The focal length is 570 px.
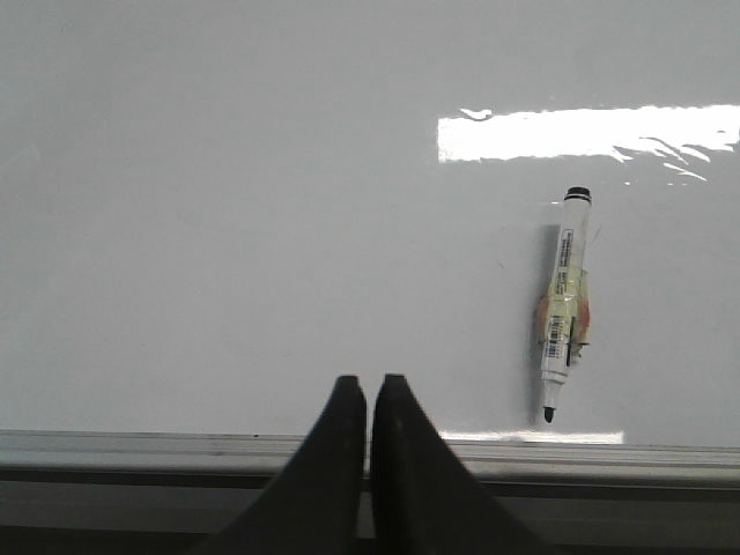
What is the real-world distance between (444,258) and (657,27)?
237 mm

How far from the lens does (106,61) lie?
0.40 m

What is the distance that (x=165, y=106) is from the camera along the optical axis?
390 millimetres

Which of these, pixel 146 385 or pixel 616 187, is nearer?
pixel 146 385

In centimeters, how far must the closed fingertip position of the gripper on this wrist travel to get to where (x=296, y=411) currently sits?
21.7

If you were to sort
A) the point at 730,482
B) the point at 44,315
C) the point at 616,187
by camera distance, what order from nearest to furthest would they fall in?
1. the point at 730,482
2. the point at 44,315
3. the point at 616,187

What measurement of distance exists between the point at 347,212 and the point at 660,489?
0.773 feet

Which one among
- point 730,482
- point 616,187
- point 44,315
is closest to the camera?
point 730,482

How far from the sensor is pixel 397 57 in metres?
0.40

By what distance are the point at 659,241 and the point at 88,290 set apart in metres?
0.35

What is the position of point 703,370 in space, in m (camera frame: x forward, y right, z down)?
(0.331, 0.191, 0.067)

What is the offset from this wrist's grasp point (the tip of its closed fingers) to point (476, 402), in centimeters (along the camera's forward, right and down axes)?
(20.8, 6.1, 5.1)

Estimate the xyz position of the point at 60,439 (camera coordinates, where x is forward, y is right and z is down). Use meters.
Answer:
(0.316, -0.170, 0.102)

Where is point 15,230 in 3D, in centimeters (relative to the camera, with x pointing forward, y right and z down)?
(35.8, -22.1, -1.5)

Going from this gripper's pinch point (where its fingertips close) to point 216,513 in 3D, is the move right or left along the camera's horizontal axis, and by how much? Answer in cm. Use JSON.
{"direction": "left", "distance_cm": 8.1}

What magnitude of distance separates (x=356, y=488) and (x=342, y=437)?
1.0 centimetres

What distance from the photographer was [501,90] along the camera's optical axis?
1.294 ft

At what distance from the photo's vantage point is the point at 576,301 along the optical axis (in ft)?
1.05

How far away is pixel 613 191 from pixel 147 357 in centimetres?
30.4

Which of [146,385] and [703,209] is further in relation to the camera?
[703,209]

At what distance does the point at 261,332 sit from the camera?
33.7 cm

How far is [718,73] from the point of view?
15.68 inches

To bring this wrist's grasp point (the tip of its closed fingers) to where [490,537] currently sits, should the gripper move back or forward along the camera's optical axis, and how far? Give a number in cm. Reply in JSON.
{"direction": "back", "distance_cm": 5.2}

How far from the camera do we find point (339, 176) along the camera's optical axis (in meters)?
0.37

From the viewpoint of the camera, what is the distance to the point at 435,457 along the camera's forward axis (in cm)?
8.3

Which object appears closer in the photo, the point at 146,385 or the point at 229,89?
the point at 146,385

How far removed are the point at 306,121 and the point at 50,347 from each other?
20.9 cm
